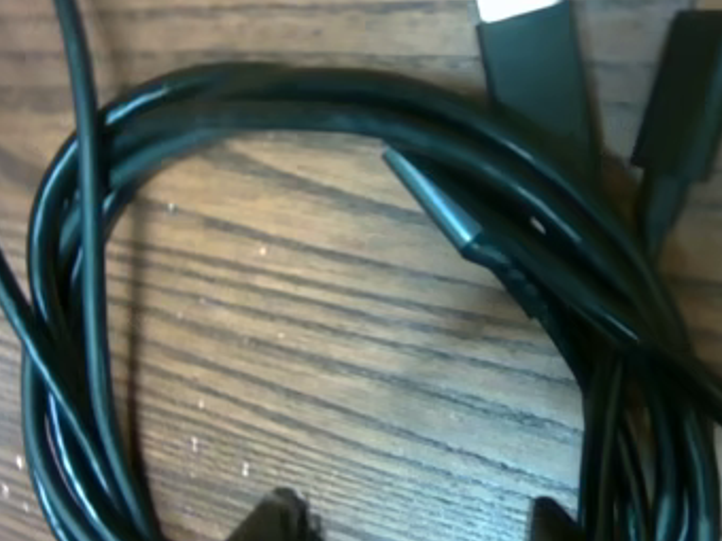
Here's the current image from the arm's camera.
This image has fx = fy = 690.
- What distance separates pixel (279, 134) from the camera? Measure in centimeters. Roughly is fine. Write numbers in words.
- Thirteen centimetres.
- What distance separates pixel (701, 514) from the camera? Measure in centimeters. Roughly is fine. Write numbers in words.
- Ten centimetres.
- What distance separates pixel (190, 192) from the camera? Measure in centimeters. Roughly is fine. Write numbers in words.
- Fourteen centimetres.
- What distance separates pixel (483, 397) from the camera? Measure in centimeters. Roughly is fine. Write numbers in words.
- Twelve centimetres.
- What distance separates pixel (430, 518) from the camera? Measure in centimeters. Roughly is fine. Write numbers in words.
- Thirteen centimetres.
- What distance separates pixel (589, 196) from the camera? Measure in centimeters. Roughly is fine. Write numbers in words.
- Nine centimetres.
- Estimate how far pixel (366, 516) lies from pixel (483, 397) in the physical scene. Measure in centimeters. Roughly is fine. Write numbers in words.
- Four centimetres.
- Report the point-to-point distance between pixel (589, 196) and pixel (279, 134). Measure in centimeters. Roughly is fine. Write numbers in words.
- Six centimetres.
